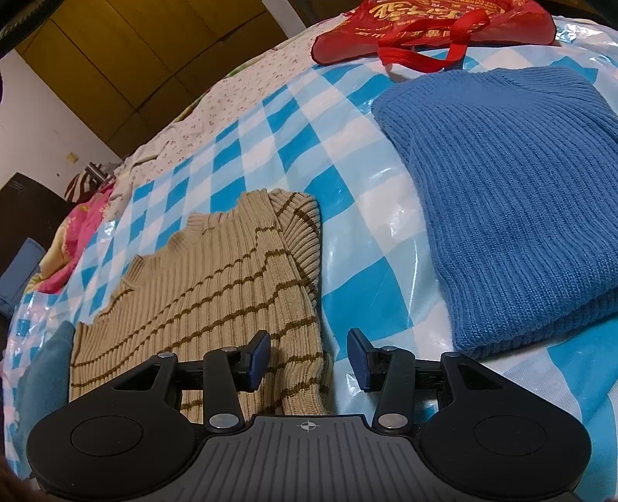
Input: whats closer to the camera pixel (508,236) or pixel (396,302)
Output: Pretty sure it's pixel (508,236).
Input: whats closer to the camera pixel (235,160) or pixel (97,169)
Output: Pretty sure it's pixel (235,160).
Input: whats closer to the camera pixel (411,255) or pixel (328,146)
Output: Pretty sure it's pixel (411,255).
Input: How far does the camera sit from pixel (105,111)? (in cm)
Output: Estimated at 165.9 cm.
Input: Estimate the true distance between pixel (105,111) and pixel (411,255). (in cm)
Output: Roughly 260.6 cm.
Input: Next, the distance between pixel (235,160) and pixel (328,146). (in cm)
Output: Looks like 18.0 cm.
